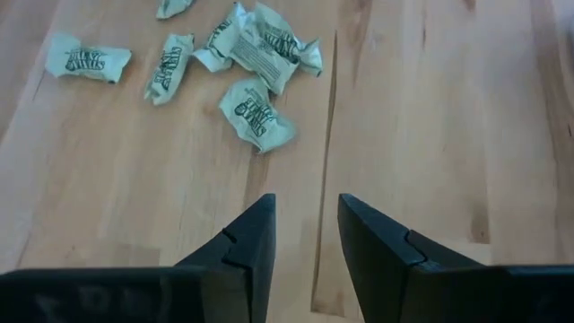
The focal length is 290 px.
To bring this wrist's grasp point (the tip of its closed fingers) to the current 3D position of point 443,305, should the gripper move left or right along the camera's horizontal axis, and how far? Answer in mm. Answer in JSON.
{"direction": "right", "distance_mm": 17}

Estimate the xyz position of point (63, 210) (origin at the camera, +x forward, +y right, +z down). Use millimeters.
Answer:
(179, -137, 31)

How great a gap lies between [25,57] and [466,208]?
1.030 feet

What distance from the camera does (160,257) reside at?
164mm

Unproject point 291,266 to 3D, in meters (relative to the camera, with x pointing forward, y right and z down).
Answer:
(0.154, 0.003, 0.056)

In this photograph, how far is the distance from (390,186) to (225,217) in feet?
0.307

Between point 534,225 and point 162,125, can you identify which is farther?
point 162,125

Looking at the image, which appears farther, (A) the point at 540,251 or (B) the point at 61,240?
(B) the point at 61,240

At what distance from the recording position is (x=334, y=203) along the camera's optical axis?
16.1 centimetres

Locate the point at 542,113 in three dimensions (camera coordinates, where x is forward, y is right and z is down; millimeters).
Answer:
(161, 143, -26)

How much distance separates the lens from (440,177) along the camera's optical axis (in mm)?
158

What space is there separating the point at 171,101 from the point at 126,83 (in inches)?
1.49

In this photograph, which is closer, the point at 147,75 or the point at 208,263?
the point at 208,263

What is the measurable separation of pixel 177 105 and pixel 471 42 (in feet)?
0.620

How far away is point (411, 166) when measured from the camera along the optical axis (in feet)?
0.529

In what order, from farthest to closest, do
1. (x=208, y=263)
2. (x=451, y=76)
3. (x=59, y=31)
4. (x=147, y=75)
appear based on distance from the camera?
(x=59, y=31) > (x=147, y=75) > (x=451, y=76) > (x=208, y=263)

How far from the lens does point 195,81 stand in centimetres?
19.3

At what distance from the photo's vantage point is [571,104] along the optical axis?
160mm

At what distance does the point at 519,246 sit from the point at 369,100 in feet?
0.351

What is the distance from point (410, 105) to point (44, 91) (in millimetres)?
249

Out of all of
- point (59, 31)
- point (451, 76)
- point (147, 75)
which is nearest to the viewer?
point (451, 76)

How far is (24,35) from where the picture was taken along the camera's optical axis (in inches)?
8.79

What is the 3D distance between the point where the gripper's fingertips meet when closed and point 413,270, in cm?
5.3

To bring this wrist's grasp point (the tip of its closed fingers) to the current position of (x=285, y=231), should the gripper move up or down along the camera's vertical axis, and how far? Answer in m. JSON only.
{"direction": "down", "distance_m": 0.020}

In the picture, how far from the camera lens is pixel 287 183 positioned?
16.7 centimetres

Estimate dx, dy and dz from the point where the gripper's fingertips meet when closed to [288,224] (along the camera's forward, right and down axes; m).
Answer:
(0.051, -0.009, 0.017)

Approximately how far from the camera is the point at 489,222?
14.8 centimetres
